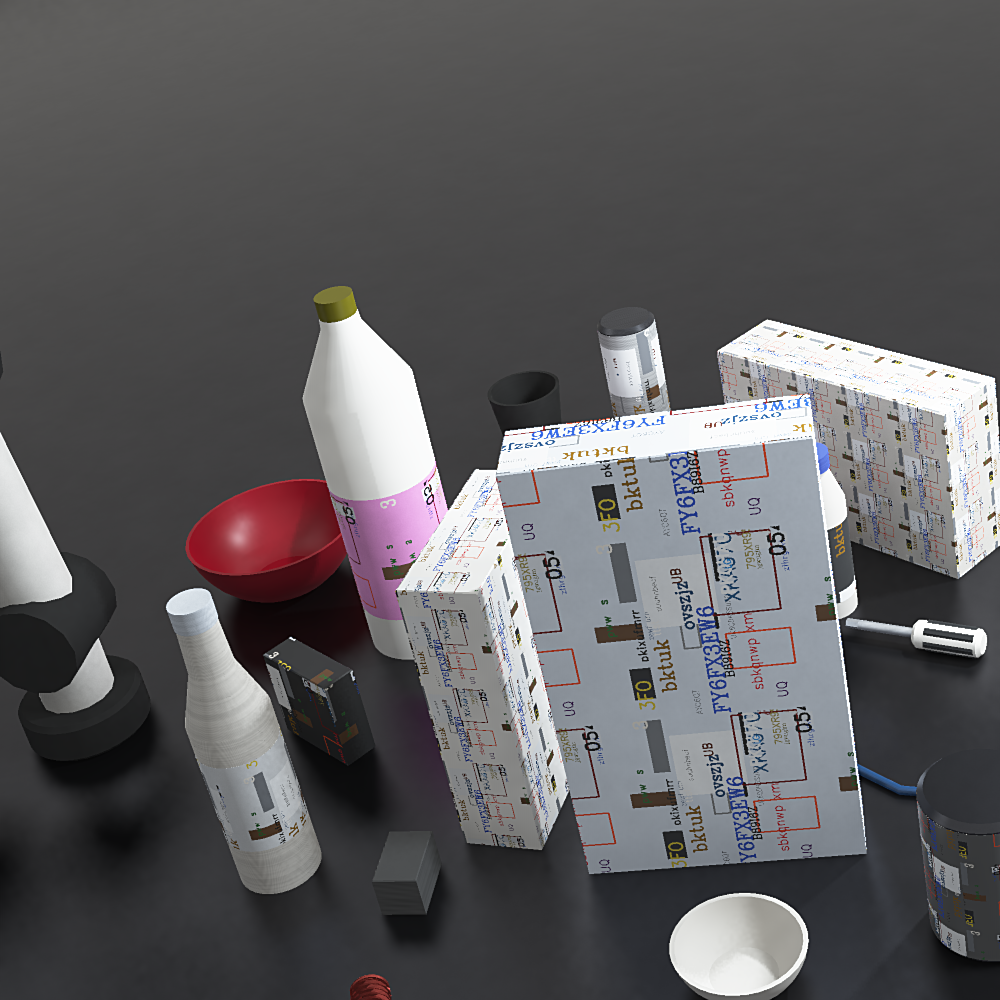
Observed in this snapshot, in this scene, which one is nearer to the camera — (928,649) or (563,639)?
(563,639)

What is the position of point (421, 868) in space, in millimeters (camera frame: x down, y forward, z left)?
(248, 1200, 53)

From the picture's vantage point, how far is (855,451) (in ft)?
4.671

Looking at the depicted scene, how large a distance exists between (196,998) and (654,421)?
491 mm

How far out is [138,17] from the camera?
358.2cm

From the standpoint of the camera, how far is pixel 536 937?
1164 millimetres

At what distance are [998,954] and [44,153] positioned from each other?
227.6cm

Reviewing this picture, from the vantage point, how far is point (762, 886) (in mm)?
1163

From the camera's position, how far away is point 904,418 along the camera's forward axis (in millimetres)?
1364

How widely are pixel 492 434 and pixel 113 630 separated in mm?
421

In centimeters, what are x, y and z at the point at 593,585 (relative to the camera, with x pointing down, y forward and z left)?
(5.2, 107.9, -5.7)

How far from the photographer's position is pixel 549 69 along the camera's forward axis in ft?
9.002

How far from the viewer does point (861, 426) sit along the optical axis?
1405 millimetres

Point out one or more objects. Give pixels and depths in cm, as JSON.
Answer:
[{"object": "bottle", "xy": [242, 755], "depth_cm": 119.2}, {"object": "bowl", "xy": [739, 947], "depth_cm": 111.5}]

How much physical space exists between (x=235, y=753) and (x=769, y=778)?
35.2 centimetres

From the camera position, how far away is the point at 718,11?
282.4 cm

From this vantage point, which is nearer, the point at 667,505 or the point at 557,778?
the point at 667,505

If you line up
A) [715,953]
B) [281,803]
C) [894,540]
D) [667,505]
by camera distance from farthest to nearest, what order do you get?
[894,540], [281,803], [715,953], [667,505]
